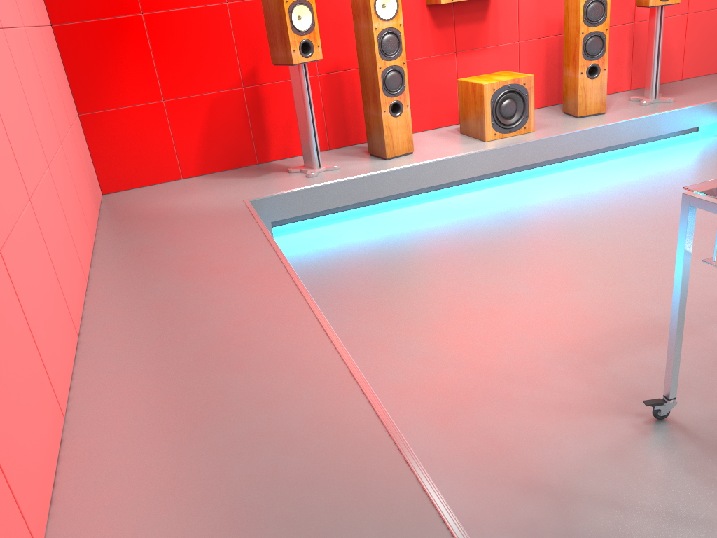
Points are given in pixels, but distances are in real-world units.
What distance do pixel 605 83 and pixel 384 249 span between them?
215 cm

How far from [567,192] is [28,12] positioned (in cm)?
293

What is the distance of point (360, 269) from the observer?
3.00 metres

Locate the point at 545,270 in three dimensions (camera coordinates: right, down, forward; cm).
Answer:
(83, 1, 274)

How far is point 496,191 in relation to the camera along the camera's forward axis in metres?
3.82

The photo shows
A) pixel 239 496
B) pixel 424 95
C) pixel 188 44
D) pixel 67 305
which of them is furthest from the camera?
pixel 424 95

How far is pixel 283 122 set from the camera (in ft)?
13.5

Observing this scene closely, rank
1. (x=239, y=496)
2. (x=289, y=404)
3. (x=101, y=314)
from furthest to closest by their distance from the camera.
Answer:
(x=101, y=314) → (x=289, y=404) → (x=239, y=496)

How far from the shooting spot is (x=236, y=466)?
1.44 m

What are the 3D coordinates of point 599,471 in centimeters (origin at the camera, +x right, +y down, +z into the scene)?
(63, 53, 163)

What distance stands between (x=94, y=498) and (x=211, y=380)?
0.47 m

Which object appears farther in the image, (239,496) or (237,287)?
(237,287)

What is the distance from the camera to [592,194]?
11.7 ft

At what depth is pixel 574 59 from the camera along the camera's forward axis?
13.6 ft

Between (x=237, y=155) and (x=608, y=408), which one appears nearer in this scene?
(x=608, y=408)

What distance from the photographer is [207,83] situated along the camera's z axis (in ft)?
12.7

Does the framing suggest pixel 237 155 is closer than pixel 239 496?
No

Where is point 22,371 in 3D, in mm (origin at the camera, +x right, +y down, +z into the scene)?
(-779, 237, 1437)

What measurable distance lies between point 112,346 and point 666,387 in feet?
5.61

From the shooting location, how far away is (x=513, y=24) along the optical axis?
4386mm

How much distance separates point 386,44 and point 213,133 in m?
1.24

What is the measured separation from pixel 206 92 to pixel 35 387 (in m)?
2.76

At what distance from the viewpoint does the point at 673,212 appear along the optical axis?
317 centimetres
